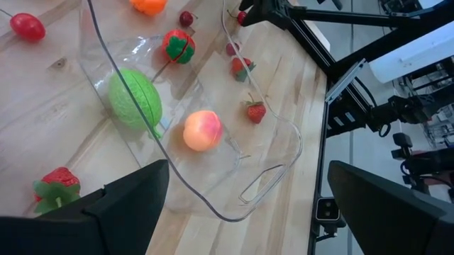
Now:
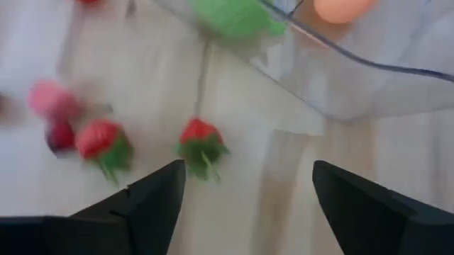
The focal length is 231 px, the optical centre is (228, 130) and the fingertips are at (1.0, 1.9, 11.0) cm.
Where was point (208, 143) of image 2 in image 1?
[66, 191]
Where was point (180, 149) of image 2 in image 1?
[39, 186]
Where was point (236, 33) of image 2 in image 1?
[129, 124]
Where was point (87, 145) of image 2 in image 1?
out of view
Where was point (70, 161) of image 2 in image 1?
out of view
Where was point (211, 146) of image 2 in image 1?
[68, 194]
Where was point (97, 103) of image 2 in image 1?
out of view
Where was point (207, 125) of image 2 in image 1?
[73, 177]
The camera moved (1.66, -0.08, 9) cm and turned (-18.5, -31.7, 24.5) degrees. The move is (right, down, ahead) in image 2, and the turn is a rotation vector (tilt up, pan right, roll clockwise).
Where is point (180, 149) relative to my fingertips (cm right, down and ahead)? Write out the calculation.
In image 1: (39, 186)
Lens distortion: small
Without the rotation = (39, 186) rotated by (18.5, 31.7, -24.5) degrees = (214, 139)
Disparity in x = 214 - 180 = 34 px
Pixels from centre = 214 - 228 = -14 px
Depth = (focal length × move right - pixels from centre × move ahead) / disparity = (231 × 1.66 - (-14) × 9) / 34 = (383.46 - (-126)) / 34 = 509.46 / 34 = 15.0 cm
Right of the camera = (x - centre x) × depth / focal length = (180 - 228) × 15.0 / 231 = -3.1 cm
Down from the camera = (y - centre y) × depth / focal length = (149 - 130) × 15.0 / 231 = 1.2 cm
From the fingertips = (right, down, depth) - fingertips = (-3.1, 1.2, 15.0) - (1.0, 1.9, 11.0) = (-4.1, -0.7, 4.0) cm
Would closing now pinch that exact spot? no
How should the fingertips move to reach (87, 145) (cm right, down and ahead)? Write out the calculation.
In image 1: out of view, so can't triangulate
Depth ≈ 15.0 cm
Right of the camera = (x - centre x) × depth / focal length = (87 - 228) × 15.0 / 231 = -9.2 cm
Down from the camera = (y - centre y) × depth / focal length = (145 - 130) × 15.0 / 231 = 1.0 cm
From the fingertips = (right, down, depth) - fingertips = (-9.2, 1.0, 15.0) - (1.0, 1.9, 11.0) = (-10.2, -0.9, 4.0) cm
Would closing now pinch that exact spot? no
